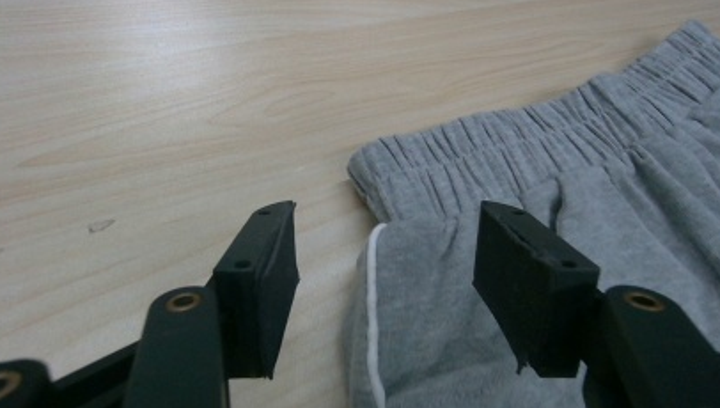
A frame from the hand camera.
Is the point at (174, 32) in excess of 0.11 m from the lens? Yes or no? Yes
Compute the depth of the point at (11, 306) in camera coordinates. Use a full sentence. Along the camera's viewing axis, the point at (11, 306) is 0.125 m out.
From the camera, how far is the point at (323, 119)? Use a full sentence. Looking through the camera, the point at (323, 119) is about 0.188 m away.
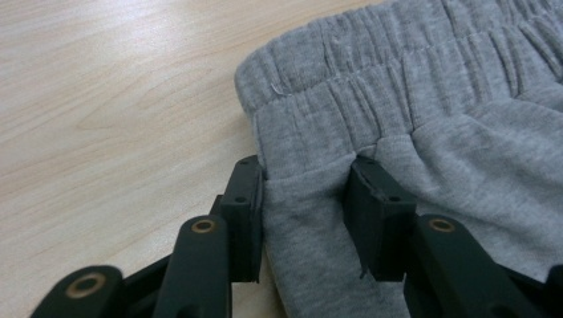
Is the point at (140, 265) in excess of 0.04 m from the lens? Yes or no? Yes
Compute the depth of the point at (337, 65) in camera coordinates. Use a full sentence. Along the camera's viewing axis, the point at (337, 65) is 0.087 m out.
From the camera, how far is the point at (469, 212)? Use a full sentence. Looking through the camera, the point at (469, 212) is about 0.081 m away.
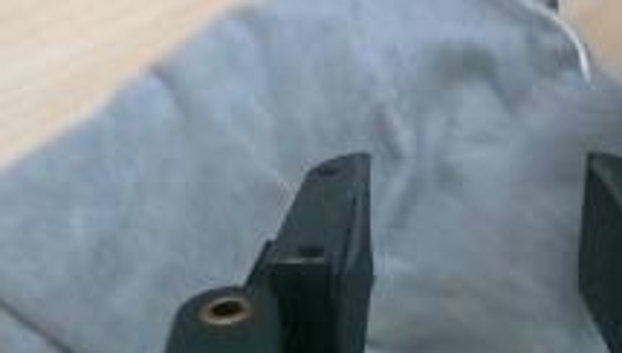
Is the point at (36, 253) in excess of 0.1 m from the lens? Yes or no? Yes
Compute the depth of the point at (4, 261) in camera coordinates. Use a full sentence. Along the camera's viewing axis, the point at (4, 261) is 0.189 m out.
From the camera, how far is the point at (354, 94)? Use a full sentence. Looking through the camera, the point at (354, 94) is about 0.224 m away.
